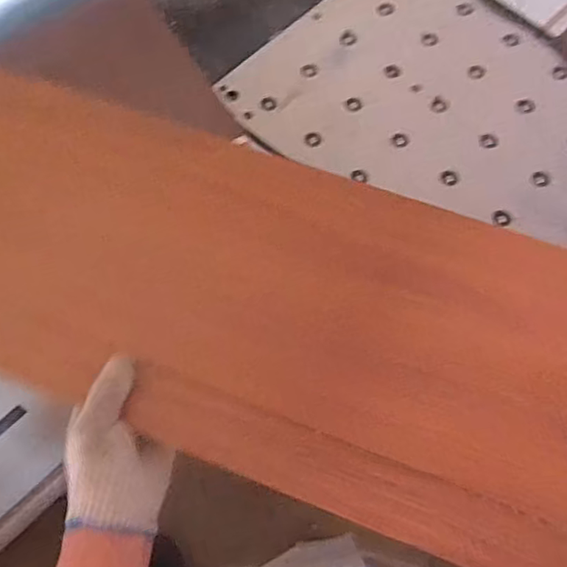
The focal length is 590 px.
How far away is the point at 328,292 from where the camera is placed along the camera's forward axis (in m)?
0.499

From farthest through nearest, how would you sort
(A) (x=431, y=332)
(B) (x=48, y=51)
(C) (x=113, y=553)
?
(B) (x=48, y=51) → (A) (x=431, y=332) → (C) (x=113, y=553)

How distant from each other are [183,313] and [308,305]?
0.349ft

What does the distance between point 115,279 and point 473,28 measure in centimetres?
61.1

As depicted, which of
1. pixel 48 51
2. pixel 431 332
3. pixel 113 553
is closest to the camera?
pixel 113 553

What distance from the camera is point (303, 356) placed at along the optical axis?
0.484 metres

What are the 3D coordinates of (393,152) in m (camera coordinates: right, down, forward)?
(0.130, -0.159, 0.743)

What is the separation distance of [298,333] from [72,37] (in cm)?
51.2

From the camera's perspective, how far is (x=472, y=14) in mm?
839

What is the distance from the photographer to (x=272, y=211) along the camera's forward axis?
0.524 metres

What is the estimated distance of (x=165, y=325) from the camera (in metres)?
0.495

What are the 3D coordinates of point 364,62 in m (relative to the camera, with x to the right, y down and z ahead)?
(0.102, -0.288, 0.793)

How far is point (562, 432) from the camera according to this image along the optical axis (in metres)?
0.462

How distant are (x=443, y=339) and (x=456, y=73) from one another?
1.467ft

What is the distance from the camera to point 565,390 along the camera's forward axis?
469 mm

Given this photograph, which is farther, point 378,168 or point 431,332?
point 378,168

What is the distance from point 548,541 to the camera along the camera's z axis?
45.1cm

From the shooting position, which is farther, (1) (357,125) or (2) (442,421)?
(1) (357,125)

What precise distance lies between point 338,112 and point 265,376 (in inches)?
16.28

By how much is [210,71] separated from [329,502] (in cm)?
56.4

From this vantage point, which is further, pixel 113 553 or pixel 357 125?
pixel 357 125

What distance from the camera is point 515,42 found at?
2.699 ft

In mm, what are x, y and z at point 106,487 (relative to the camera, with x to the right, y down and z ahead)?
(-137, 156, 433)
